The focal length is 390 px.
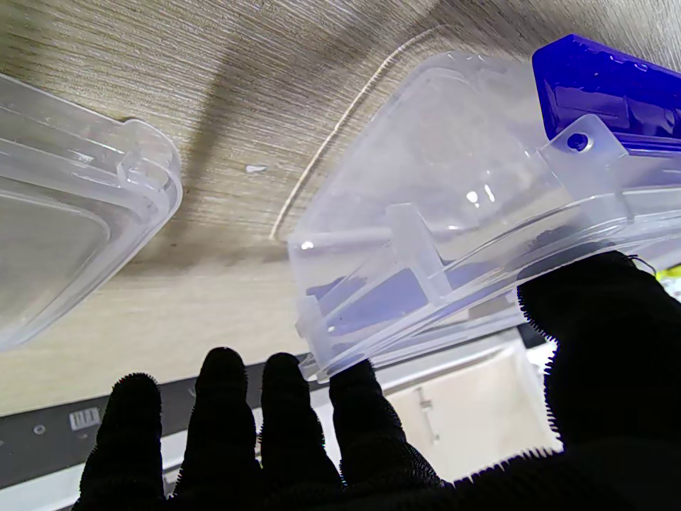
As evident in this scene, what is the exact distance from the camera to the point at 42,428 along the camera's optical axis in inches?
13.57

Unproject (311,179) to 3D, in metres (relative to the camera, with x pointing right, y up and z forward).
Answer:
(-0.011, 0.029, 0.147)

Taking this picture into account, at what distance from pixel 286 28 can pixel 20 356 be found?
0.806 feet

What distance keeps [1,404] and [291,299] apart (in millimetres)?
252

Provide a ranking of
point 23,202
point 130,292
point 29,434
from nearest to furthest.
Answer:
point 23,202
point 130,292
point 29,434

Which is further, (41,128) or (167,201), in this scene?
(167,201)

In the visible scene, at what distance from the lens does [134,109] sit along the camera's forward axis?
0.095 meters

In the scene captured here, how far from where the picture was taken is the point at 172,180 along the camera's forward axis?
4.56 inches

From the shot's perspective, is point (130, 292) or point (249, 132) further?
point (130, 292)

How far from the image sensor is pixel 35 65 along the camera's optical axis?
0.252ft

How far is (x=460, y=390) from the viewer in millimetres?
784

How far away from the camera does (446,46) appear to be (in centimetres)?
11.1

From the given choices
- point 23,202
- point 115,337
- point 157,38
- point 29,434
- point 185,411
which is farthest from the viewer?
point 185,411

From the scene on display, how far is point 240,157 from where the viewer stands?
126mm

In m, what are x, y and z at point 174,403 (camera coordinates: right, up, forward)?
(-0.190, -0.169, 0.431)

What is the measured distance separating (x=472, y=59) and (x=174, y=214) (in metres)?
0.111

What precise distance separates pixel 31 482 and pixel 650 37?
505 mm

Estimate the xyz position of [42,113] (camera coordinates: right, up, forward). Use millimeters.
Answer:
(-70, 33, 86)

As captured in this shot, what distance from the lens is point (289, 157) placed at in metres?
0.135

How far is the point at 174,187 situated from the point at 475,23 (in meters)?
0.099

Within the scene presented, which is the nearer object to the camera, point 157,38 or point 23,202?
point 157,38

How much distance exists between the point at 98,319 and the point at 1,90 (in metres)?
0.159

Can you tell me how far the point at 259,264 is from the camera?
0.211 metres
